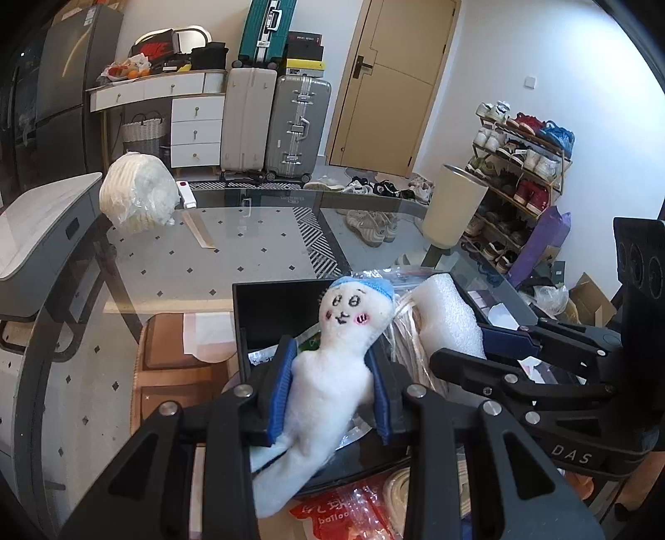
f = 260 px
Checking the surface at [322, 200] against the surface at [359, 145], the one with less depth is the surface at [322, 200].
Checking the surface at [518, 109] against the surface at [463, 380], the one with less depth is the surface at [463, 380].
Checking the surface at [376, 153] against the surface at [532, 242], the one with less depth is the surface at [532, 242].
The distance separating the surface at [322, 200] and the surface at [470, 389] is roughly 0.397 meters.
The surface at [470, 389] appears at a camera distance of 0.107 meters.
